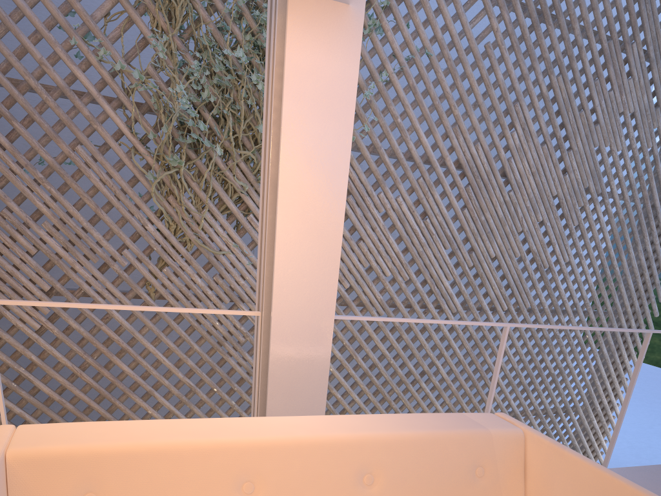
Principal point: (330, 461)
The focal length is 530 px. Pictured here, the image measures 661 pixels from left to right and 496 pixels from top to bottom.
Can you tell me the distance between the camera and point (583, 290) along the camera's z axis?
373cm

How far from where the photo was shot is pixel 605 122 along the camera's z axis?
10.7ft

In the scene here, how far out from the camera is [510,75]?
287 centimetres

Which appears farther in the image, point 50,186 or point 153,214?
point 153,214

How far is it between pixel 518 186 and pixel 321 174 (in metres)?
2.59

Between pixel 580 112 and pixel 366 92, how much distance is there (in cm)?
148

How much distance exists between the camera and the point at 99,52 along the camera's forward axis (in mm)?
2014

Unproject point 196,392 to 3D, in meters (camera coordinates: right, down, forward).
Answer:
(-0.71, -0.36, 2.80)

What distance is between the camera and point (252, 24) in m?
2.25

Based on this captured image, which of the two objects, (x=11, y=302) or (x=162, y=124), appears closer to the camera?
(x=11, y=302)

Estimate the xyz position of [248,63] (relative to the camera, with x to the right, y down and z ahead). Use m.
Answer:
(-0.36, -1.73, 2.31)

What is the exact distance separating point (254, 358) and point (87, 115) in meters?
1.58

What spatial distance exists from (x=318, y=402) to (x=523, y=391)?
3.06 metres

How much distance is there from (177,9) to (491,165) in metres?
1.79

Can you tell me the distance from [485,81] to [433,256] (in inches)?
35.3

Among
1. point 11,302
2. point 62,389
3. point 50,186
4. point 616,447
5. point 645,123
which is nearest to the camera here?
point 11,302

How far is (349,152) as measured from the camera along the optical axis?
109cm

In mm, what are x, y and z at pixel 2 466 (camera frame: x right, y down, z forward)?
(-464, 7, 752)

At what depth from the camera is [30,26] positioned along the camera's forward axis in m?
3.03

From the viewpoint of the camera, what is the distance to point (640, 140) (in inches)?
136

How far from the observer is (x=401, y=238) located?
3023mm

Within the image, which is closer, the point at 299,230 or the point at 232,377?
the point at 299,230

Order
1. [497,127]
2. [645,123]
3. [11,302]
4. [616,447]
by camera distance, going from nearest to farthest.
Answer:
[11,302] < [645,123] < [497,127] < [616,447]
